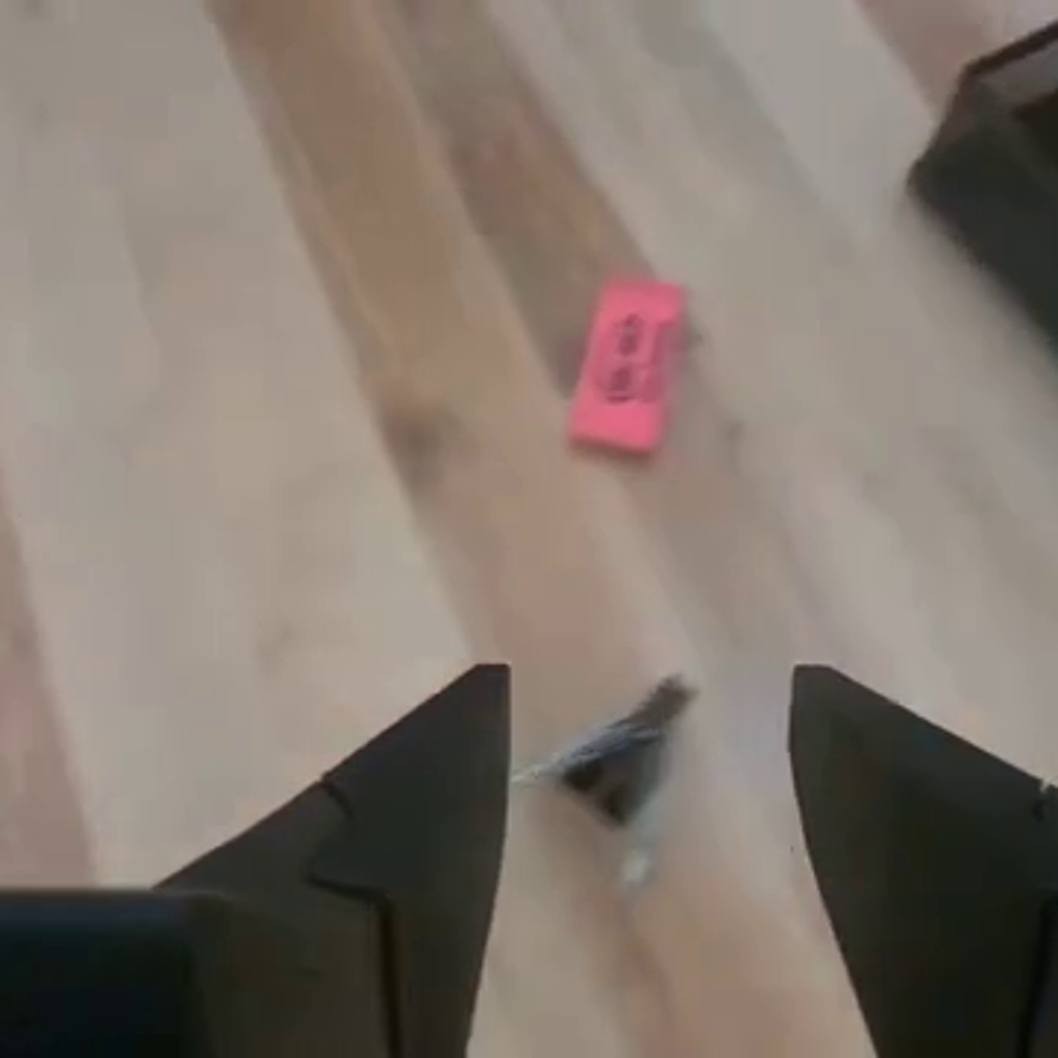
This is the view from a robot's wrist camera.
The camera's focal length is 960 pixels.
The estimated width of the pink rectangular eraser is 20mm.
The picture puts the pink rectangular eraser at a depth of 225mm.
